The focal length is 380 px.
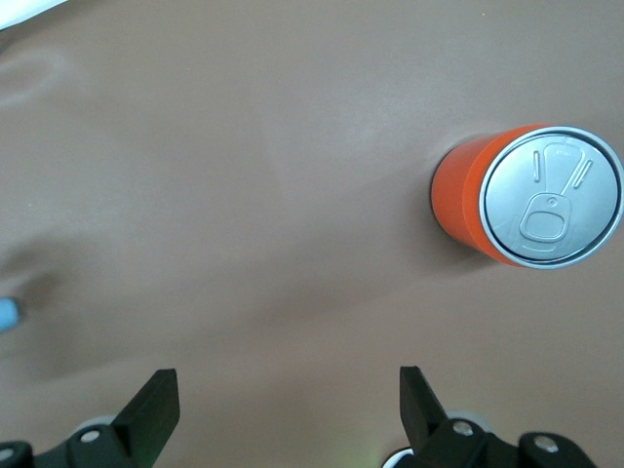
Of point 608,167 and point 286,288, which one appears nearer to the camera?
point 608,167

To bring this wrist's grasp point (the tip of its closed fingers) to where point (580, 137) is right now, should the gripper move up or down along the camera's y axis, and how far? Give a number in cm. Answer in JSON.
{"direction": "up", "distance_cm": 16.9}

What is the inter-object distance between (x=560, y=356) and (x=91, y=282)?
2.867 feet

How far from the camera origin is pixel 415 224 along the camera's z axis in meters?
0.65

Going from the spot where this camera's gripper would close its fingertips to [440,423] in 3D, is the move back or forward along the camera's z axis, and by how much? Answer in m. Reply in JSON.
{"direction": "back", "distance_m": 0.046}

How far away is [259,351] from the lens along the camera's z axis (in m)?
0.71

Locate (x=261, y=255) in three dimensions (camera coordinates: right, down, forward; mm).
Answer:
(-94, 37, 678)

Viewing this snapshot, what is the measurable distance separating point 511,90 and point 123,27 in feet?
2.13

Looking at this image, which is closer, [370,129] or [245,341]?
[370,129]

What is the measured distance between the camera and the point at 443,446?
100mm

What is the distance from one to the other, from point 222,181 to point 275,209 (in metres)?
0.10

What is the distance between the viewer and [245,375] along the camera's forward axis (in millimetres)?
722

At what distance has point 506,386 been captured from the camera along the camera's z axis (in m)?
0.69

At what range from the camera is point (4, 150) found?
0.68 m

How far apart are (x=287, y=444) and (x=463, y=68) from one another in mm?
753

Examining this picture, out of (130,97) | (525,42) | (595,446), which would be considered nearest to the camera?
(525,42)

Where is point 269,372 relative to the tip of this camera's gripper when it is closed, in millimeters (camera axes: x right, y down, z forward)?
(-75, 202, 553)

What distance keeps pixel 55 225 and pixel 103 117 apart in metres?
0.23

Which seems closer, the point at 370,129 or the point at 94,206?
the point at 370,129

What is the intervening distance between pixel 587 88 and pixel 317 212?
1.549 feet

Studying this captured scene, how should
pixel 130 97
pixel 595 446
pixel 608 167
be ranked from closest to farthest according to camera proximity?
pixel 608 167 < pixel 130 97 < pixel 595 446

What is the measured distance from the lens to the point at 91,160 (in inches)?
26.45

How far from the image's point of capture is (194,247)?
2.248 ft

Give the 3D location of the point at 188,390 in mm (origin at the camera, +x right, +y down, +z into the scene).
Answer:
(-247, 304, 736)

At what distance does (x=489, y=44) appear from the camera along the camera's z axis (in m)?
0.59

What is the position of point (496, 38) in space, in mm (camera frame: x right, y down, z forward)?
(287, -310, 588)

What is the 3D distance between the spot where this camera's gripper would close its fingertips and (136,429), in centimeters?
6.6
